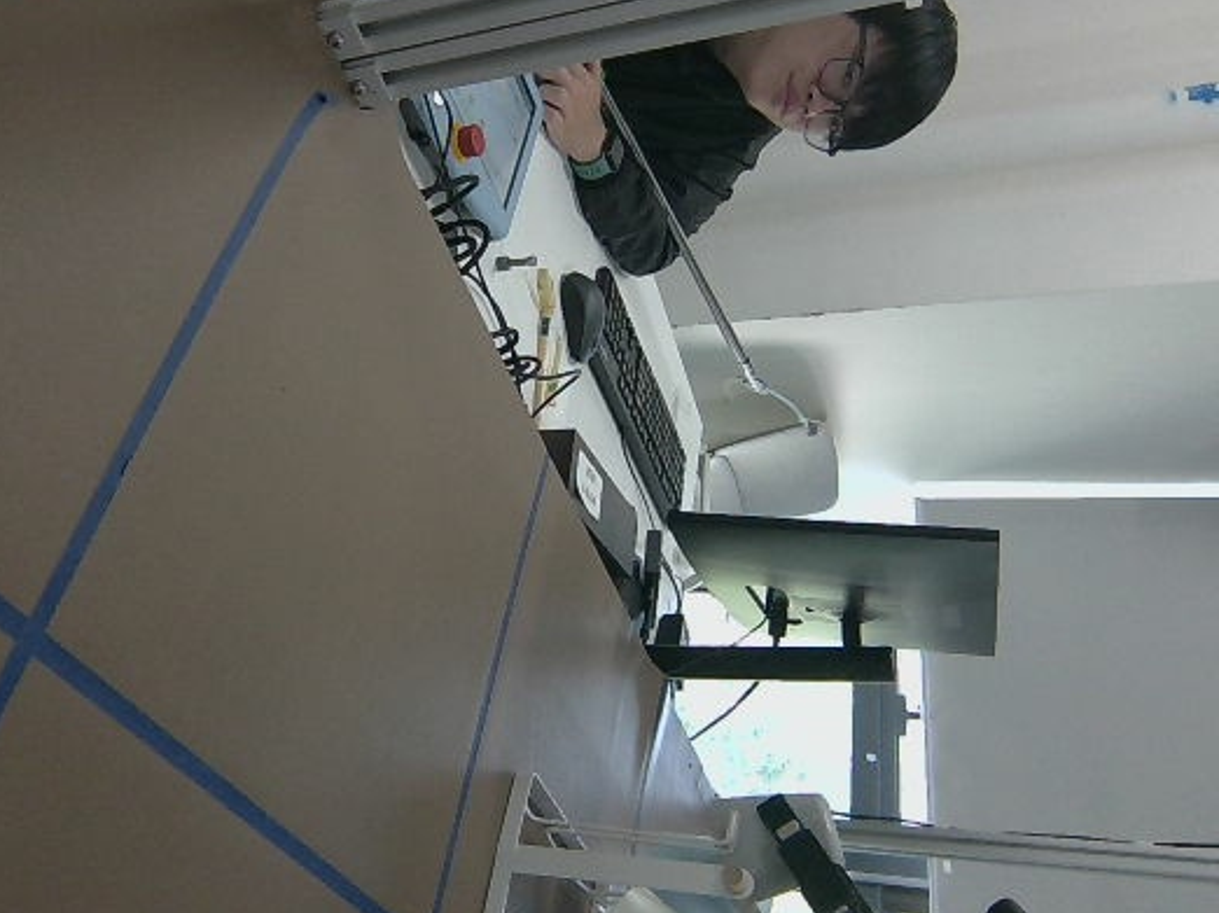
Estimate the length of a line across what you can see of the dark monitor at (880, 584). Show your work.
Physical span ≈ 31.0 cm
Endpoints: (698, 573), (996, 592)
Span in pixels = √((996 - 698)² + (592 - 573)²) = 299 px
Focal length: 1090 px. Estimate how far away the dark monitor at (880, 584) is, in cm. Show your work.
Distance = focal length × physical span / span in pixels = 1090 × 31.0 / 299 = 113.0 cm
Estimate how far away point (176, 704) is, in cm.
47.9
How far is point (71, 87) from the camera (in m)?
0.444
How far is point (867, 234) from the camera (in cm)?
246.5
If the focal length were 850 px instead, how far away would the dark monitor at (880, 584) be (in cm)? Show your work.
Distance = focal length × physical span / span in pixels = 850 × 31.0 / 299 = 88.1 cm
